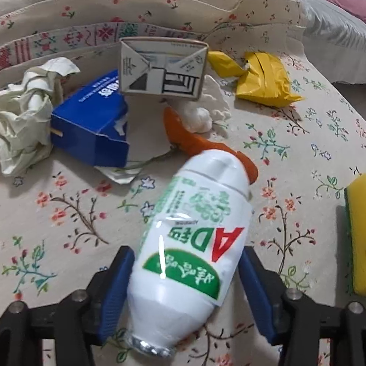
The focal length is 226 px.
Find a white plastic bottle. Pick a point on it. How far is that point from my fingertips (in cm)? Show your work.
Where the fingertips would meet: pixel (185, 254), depth ≈ 13.1 cm
White plastic bottle: pixel (191, 244), depth ≈ 10.6 cm
Ahead = object depth − fingertip depth = 10.6 − 13.1 = -2.5 cm
Right of the fingertips ≈ 0.3 cm
Down from the fingertips ≈ -1.2 cm
Total distance = √(ahead² + right² + down²) = √((-2.5)² + 0.3² + (-1.2)²) = 2.8 cm
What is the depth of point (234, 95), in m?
0.201
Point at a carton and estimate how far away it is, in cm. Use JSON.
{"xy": [162, 72], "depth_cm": 11.0}
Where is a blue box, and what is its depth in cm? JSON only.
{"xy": [92, 126], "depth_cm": 12.1}
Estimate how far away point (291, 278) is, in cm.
12.8
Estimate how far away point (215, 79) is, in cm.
21.0
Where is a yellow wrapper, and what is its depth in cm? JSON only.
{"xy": [261, 79], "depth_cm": 19.6}
